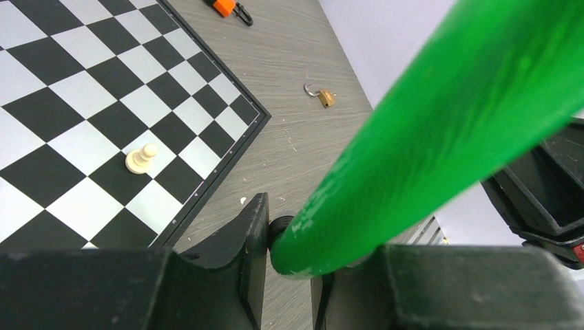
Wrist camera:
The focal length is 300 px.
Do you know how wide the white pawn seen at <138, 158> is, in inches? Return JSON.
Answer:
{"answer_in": 0.7}
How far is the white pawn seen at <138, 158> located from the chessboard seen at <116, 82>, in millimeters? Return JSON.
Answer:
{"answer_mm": 83}
